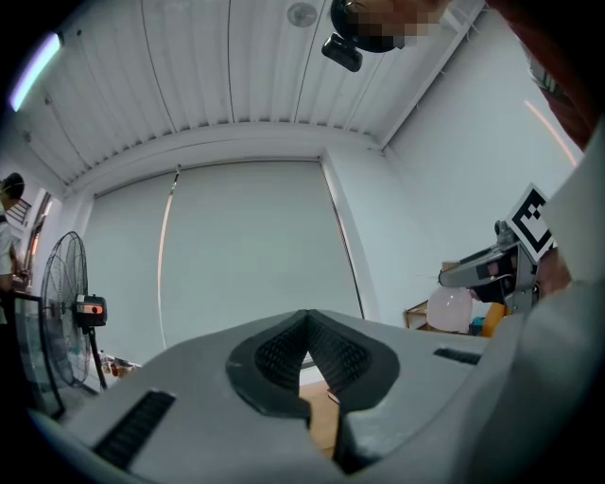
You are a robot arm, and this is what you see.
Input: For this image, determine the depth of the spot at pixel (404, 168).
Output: 1.7 metres
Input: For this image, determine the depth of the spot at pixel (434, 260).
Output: 1.4 metres
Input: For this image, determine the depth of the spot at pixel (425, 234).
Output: 1.5 metres
